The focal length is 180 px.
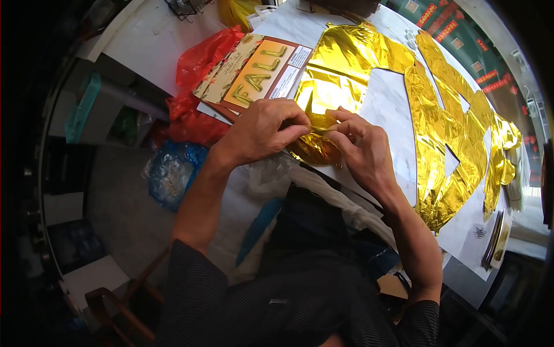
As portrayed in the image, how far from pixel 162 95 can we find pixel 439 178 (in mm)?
1162

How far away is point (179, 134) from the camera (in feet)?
2.232

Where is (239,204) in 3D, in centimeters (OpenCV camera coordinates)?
(-23.6, 11.0, 94.5)

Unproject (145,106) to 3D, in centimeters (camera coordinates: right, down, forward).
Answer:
(-66.6, -37.5, 60.3)

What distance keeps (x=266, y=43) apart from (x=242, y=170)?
68.2 centimetres

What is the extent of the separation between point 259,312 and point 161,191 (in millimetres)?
808

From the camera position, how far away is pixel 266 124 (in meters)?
0.210

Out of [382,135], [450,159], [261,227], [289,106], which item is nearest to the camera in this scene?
[382,135]

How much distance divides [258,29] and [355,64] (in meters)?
0.244

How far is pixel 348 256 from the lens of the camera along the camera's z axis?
1.422ft

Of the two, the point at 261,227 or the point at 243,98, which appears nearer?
the point at 243,98

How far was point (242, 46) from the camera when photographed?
0.293 meters

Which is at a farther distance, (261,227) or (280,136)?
(261,227)

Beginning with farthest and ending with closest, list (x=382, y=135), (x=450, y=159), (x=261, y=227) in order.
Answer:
(x=261, y=227) > (x=450, y=159) > (x=382, y=135)

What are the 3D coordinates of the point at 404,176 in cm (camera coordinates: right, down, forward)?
(23.9, -1.6, 29.1)

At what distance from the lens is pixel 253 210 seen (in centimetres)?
95.3

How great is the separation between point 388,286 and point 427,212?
1.831 ft

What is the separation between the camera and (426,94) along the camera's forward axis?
0.275m

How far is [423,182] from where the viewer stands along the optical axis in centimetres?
28.4

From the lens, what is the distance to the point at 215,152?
0.228 m

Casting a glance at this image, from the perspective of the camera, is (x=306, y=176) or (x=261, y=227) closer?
(x=306, y=176)

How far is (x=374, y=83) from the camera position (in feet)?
0.938

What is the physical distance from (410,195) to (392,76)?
0.849 ft
